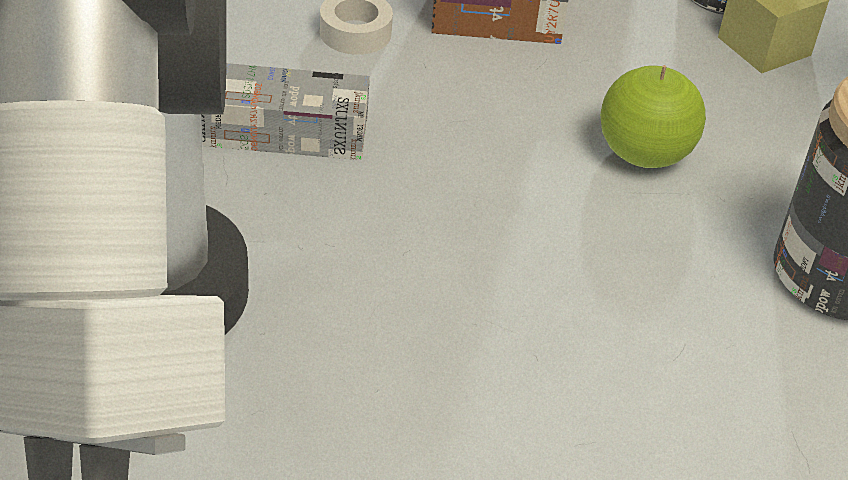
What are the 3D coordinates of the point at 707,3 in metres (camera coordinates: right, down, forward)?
(0.218, -0.182, 1.078)

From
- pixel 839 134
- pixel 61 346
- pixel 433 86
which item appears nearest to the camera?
pixel 61 346

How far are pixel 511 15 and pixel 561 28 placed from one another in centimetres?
3.8

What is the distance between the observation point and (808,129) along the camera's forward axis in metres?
0.988

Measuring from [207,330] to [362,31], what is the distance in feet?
1.748

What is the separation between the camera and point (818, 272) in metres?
0.836

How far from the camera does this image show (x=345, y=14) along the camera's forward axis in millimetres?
1038

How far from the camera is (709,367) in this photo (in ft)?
2.692

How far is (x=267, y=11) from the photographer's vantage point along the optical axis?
1045mm

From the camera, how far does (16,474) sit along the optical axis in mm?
733

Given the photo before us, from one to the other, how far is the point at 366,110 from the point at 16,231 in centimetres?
46.1

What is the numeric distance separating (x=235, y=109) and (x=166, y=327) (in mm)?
434

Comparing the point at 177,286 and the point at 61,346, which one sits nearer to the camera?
the point at 61,346

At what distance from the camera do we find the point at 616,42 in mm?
1047

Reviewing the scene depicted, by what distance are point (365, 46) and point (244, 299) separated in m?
0.267

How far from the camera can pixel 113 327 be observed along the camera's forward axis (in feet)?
1.552

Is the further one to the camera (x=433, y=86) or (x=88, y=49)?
(x=433, y=86)

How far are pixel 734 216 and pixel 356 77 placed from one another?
26.5cm

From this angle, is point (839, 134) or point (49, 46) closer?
point (49, 46)

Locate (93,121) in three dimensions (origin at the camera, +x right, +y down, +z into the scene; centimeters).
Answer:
(-11.6, -4.2, 49.4)

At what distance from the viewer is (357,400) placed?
785mm

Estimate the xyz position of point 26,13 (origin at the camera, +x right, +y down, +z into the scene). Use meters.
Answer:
(-0.140, -0.080, 0.495)

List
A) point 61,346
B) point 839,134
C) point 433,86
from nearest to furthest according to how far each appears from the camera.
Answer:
point 61,346 → point 839,134 → point 433,86
